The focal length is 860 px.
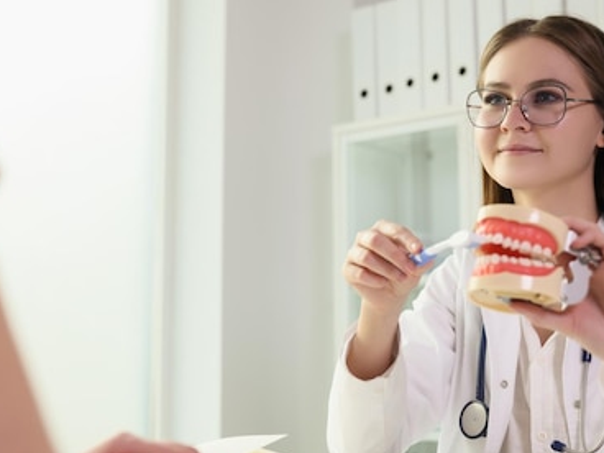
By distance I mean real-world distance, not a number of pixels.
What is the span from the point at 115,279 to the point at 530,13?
5.24ft

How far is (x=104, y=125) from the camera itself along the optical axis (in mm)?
2937

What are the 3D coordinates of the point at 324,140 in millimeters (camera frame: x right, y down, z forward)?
(84, -321, 3215)

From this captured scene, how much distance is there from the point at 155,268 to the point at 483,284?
2.14 m

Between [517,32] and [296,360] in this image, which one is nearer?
[517,32]

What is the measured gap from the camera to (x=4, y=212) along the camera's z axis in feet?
8.36

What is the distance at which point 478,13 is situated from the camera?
272 centimetres

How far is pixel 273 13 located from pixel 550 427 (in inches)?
86.0

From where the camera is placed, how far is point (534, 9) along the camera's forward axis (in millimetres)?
2610

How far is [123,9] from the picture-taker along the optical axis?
307 centimetres

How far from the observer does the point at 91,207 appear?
2856mm

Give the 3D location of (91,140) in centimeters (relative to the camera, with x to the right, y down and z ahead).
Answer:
(-69, -28, 288)

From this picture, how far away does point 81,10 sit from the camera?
9.47 feet

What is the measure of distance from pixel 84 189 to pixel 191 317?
22.0 inches

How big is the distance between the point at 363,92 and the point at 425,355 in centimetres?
154

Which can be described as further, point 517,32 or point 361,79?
point 361,79

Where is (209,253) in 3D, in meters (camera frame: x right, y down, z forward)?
(-0.32, 0.09, 2.96)

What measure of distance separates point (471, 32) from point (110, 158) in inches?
49.9

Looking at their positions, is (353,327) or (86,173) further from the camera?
(86,173)

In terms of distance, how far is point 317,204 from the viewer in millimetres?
3221

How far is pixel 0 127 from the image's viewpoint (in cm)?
257
